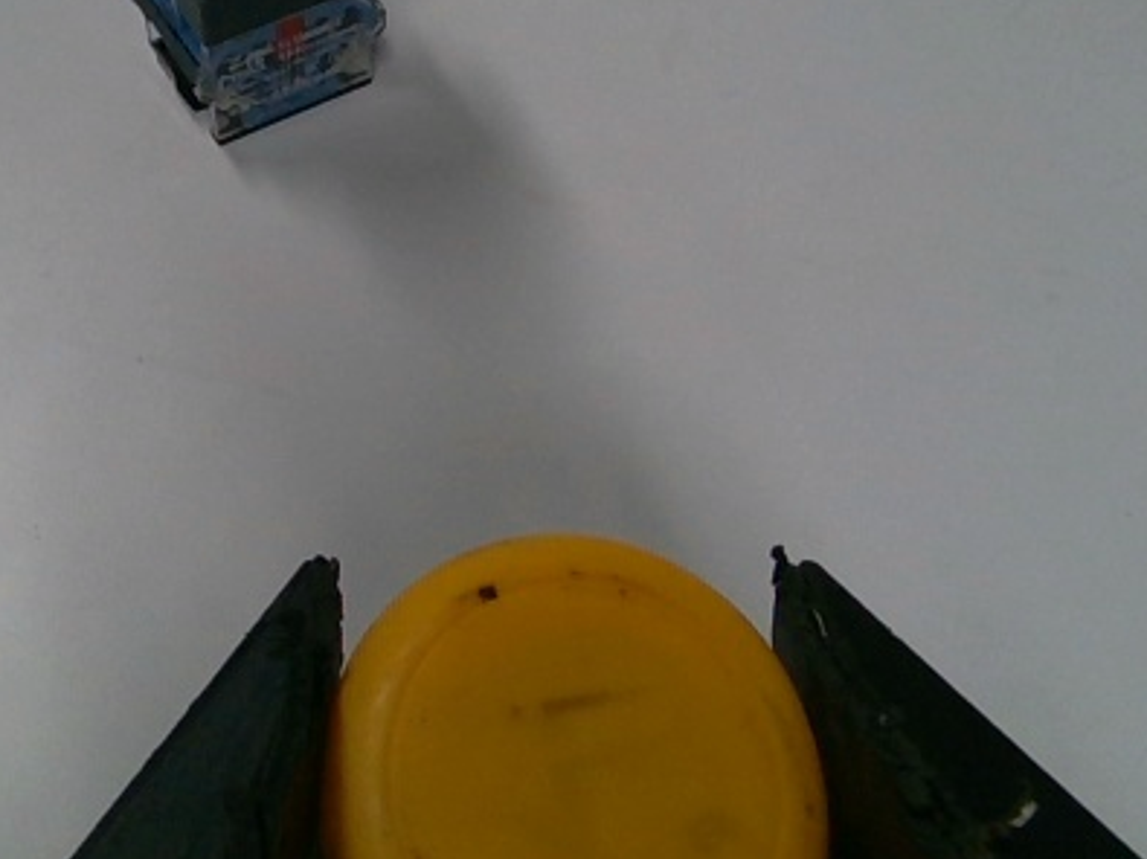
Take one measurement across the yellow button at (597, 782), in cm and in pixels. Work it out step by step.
Physical size ≈ 3.5 cm
Endpoints: (326, 782), (820, 782)
Size in the image = 820 − 326 = 494 px
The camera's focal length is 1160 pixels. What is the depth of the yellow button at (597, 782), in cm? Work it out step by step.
Depth = focal length × physical size / size in the image = 1160 × 3.5 / 494 = 8.2 cm
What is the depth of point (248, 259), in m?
0.19
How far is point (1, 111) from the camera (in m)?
0.20
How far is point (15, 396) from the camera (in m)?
0.17
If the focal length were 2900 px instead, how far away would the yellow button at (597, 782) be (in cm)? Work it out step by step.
Depth = focal length × physical size / size in the image = 2900 × 3.5 / 494 = 20.5 cm
